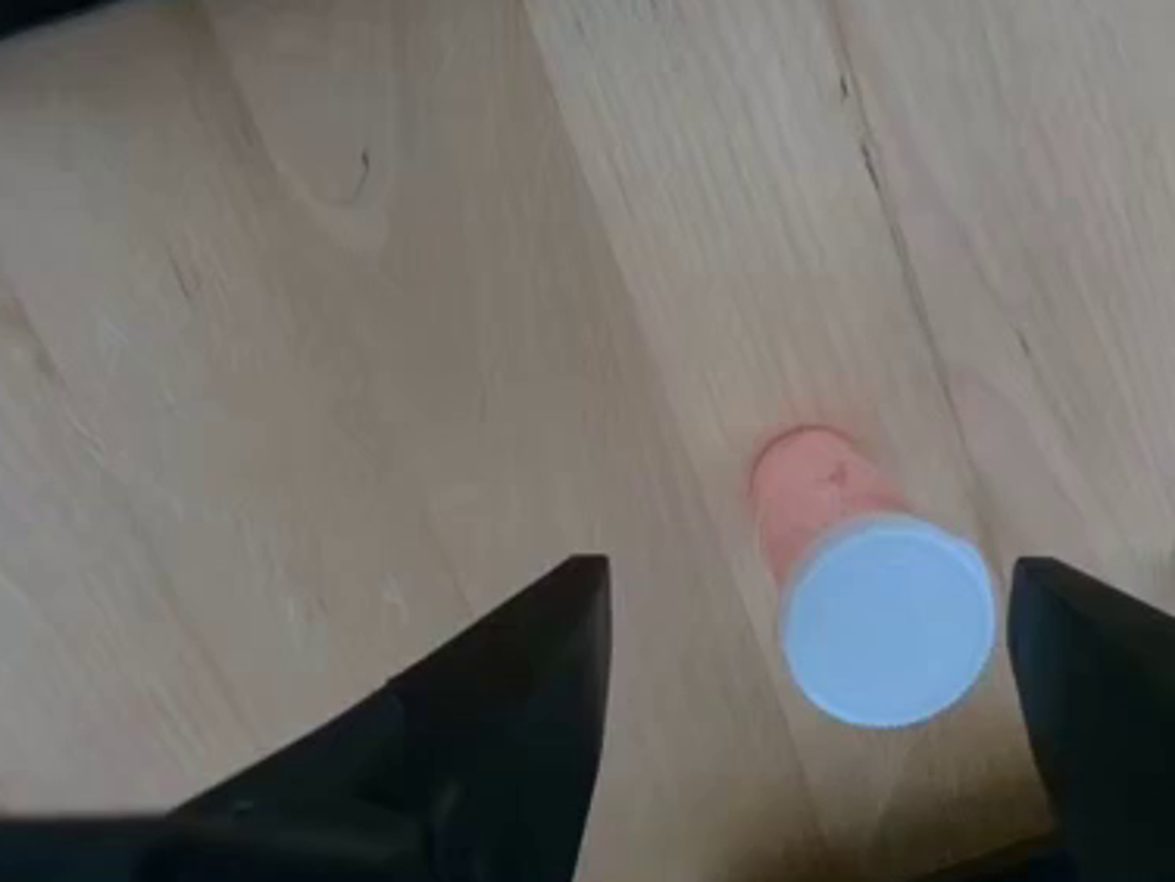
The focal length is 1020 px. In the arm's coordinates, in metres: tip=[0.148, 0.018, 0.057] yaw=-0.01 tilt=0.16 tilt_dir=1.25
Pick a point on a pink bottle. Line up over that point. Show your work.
Pink bottle: at (870, 598)
Where the gripper would land: (808, 553)
Gap right in the picture ~ 0.008 m
Gap up in the picture ~ -0.005 m
Picture right, in the arm's axes = (cos(yaw), sin(yaw)) = (cos(-0.01), sin(-0.01)) = (1.000, -0.010)
Picture up, in the arm's axes = (-sin(yaw), cos(yaw)) = (0.010, 1.000)
Move = gap right * picture right + gap up * picture up = 0.008 * (1.000, -0.010) + (-0.005) * (0.010, 1.000) = (0.008, -0.005) m
Target = tip + move = (0.148, 0.018) + (0.008, -0.005) = (0.156, 0.013) m
Length of the move = sqrt(0.008**2 + (-0.005)**2) = 0.009 m
Lined up before moving (within 0.02 m)? 0.009 < 0.02, so yes
